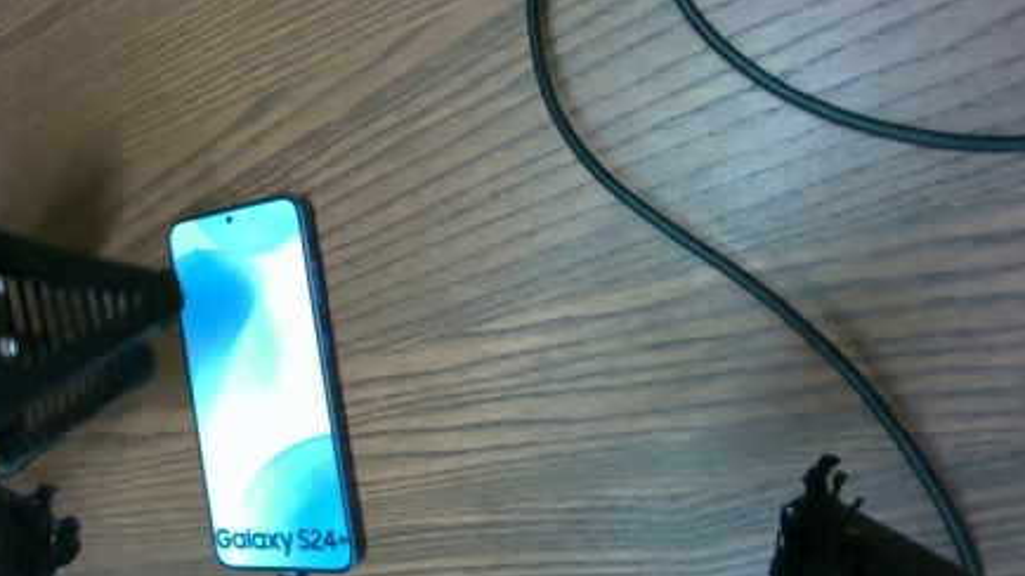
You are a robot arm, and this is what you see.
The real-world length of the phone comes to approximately 16 cm.
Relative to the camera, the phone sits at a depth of 33 cm.
